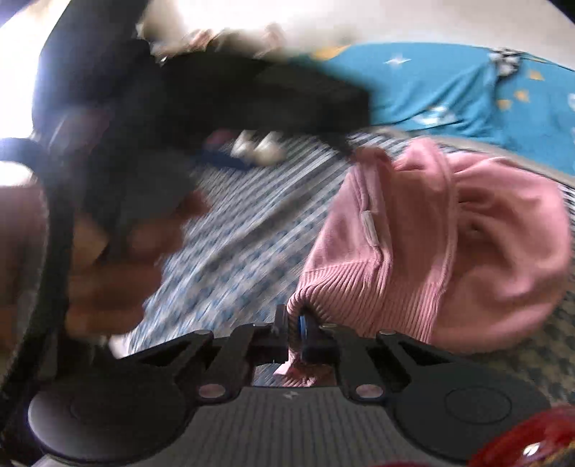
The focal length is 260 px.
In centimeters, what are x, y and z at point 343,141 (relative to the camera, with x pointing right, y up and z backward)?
(2.3, 4.7, -10.9)

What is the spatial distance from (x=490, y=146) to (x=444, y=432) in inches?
16.94

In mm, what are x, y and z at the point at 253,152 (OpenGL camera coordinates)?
(-64, 168, -446)

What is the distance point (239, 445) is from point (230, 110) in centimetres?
9.8

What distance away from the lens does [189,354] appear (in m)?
0.072

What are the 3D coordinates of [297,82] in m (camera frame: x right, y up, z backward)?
(0.003, 0.062, -0.086)

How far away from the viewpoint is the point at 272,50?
1.640 feet

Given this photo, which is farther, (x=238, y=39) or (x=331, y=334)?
(x=238, y=39)

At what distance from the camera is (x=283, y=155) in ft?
1.513

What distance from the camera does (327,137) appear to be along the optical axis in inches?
4.12

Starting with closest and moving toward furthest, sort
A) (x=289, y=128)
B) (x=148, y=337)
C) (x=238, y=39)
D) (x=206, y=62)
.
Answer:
(x=206, y=62) → (x=289, y=128) → (x=148, y=337) → (x=238, y=39)

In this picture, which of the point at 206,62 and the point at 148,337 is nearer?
the point at 206,62

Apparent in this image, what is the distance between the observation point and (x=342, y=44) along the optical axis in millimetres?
486

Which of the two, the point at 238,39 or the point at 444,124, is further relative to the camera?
the point at 238,39

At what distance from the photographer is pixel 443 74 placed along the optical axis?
0.314 metres

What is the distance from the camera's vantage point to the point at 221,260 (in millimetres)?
289

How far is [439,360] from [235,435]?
6.1 cm

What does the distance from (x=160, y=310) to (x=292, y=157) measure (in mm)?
327

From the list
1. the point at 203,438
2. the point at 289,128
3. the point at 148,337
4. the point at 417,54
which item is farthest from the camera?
the point at 417,54

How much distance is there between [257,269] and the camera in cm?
26.4

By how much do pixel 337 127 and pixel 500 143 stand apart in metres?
0.376

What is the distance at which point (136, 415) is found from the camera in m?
0.042

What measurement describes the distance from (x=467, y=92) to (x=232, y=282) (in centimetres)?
43.7
